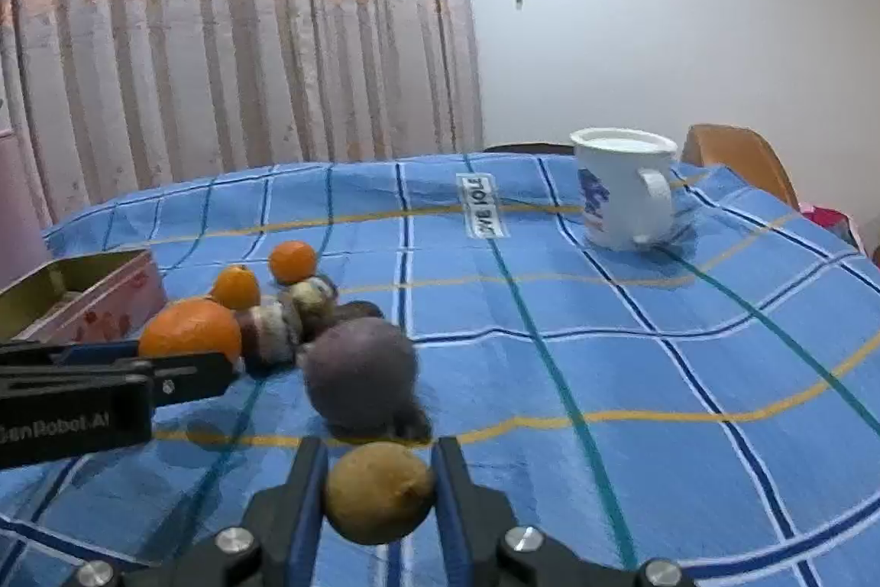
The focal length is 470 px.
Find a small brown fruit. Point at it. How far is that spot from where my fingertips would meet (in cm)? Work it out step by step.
Where the fingertips would meet: at (378, 463), depth ≈ 12.9 cm
Small brown fruit: at (378, 492), depth ≈ 10.0 cm
Ahead = object depth - fingertip depth = 10.0 - 12.9 = -2.9 cm
Right of the fingertips ≈ 0.0 cm
Down from the fingertips ≈ -0.1 cm
Total distance = sqrt(ahead^2 + right^2 + down^2) = sqrt((-2.9)^2 + 0.0^2 + (-0.1)^2) = 2.9 cm
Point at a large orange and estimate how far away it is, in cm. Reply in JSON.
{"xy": [195, 323], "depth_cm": 18.7}
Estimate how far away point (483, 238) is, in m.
0.42
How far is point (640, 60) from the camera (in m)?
1.84
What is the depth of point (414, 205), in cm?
46.3
